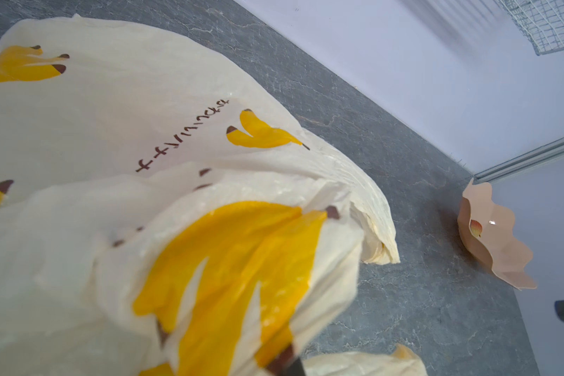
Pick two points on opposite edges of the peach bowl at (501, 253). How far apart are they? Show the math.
Physical size ≈ 25.0 cm
Opposite edges: (462, 196), (536, 287)
Size in the image = √((536 - 462)² + (287 - 196)²) = 117 px
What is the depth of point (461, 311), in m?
0.47
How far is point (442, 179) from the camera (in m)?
0.65
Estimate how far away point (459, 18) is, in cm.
47.9
